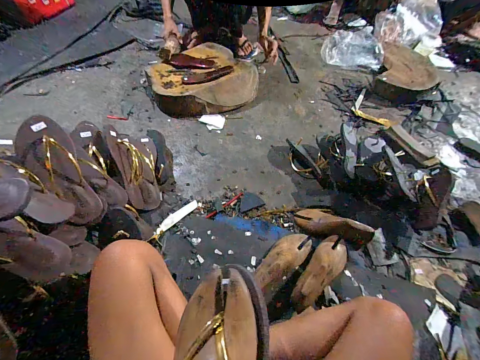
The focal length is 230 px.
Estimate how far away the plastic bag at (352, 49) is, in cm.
134.0
